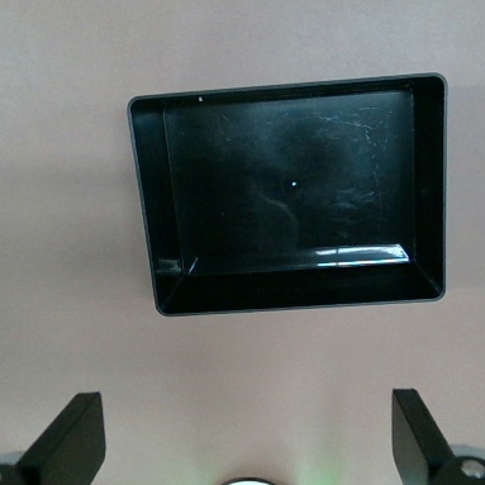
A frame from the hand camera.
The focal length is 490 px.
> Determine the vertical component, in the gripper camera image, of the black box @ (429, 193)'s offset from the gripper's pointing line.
up 4.4 centimetres
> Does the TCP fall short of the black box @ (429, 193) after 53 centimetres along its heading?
no
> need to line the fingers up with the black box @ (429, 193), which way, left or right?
right
